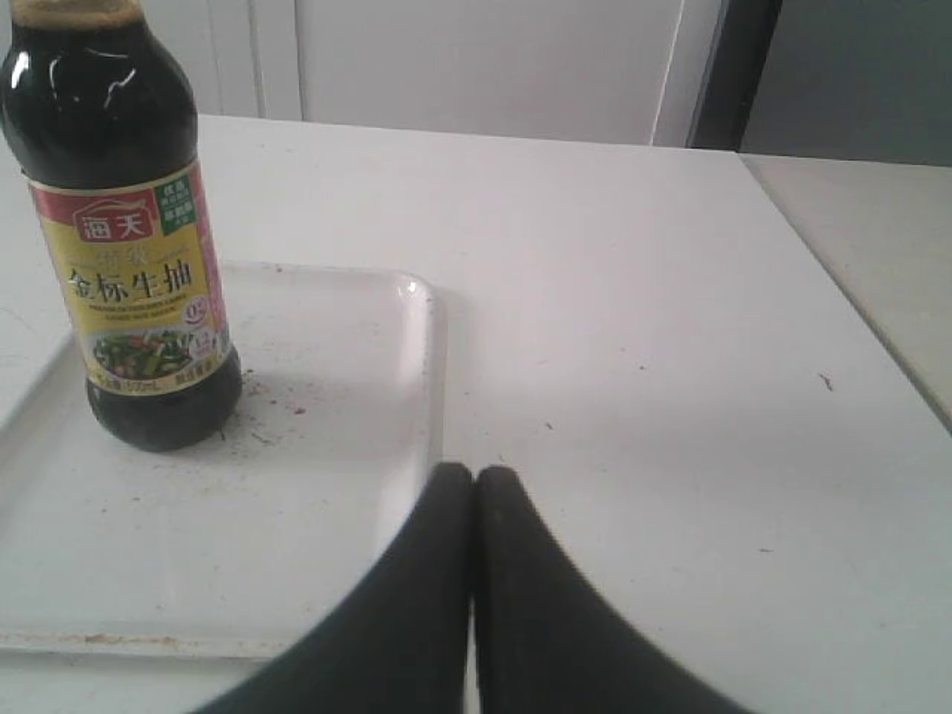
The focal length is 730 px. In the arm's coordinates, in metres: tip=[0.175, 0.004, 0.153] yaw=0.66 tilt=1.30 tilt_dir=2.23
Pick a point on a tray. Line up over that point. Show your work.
Tray: pixel (342, 432)
Going straight down, the gripper lands: below the image
Offset right in the image ≈ -0.058 m
Offset up in the image ≈ 0.182 m
Image right, in the arm's axes = (cos(yaw), sin(yaw)) = (cos(0.66), sin(0.66)) = (0.790, 0.613)
Image up, in the arm's axes = (-sin(yaw), cos(yaw)) = (-0.613, 0.790)
Move = offset right · image right + offset up · image up = -0.058 · (0.790, 0.613) + 0.182 · (-0.613, 0.790) = (-0.157, 0.108) m
Target = tip + move = (0.175, 0.004) + (-0.157, 0.108) = (0.018, 0.112) m
Distance to move = √((-0.157)² + 0.108²) = 0.191 m
Lined up to begin with (within 0.02 m)? 0.191 ≥ 0.02, so no
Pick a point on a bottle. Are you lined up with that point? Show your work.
Bottle: pixel (137, 253)
Going straight down, the gripper lands: below the image
Offset right in the image ≈ -0.129 m
Offset up in the image ≈ 0.173 m
Image right, in the arm's axes = (cos(yaw), sin(yaw)) = (cos(0.66), sin(0.66)) = (0.790, 0.613)
Image up, in the arm's axes = (-sin(yaw), cos(yaw)) = (-0.613, 0.790)
Move = offset right · image right + offset up · image up = -0.129 · (0.790, 0.613) + 0.173 · (-0.613, 0.790) = (-0.208, 0.058) m
Target = tip + move = (0.175, 0.004) + (-0.208, 0.058) = (-0.033, 0.062) m
Distance to move = √((-0.208)² + 0.058²) = 0.216 m
Lined up (within 0.02 m)? 0.216 ≥ 0.02, so no
